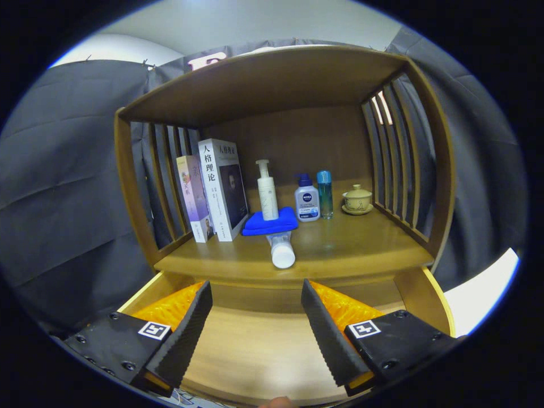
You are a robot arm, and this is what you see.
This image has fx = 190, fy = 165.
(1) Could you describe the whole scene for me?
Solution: A wooden shelf unit with slatted sides stands in front of dark cloth hangings, seen through a round wide-angle view. On its shelf are upright books on the left, a white pump bottle and a blue cloth in the middle with a white-capped tube in front, and two more bottles and a lidded cup on the right. Below, the drawer is pulled open and looks mostly empty, with the two dark and orange jaws of a gripper reaching in from the bottom.
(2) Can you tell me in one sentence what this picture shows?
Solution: A two-jawed gripper faces a small wooden shelf unit with an open drawer, where books, toiletry bottles, a tube, a folded blue cloth and a lidded cup are set out.
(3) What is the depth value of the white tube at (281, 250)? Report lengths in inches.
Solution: 10.8
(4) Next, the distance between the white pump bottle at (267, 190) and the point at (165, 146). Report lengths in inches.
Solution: 11.8
